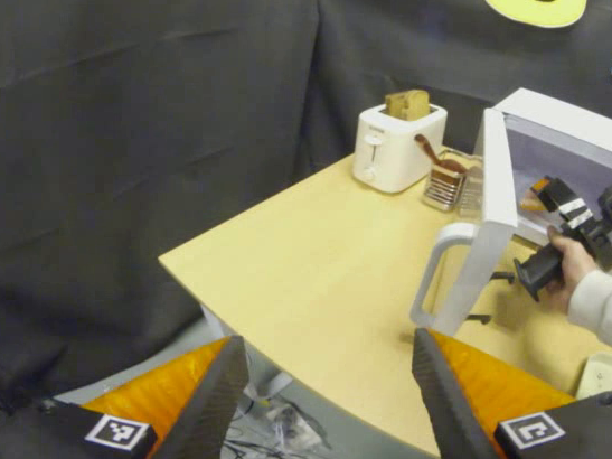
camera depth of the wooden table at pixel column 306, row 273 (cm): 56.6
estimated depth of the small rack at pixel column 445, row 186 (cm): 69.7
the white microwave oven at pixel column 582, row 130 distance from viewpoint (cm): 46.5
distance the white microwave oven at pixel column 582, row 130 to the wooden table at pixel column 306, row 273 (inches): 22.1
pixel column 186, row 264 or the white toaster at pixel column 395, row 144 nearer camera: pixel column 186, row 264
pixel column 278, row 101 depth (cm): 103.0
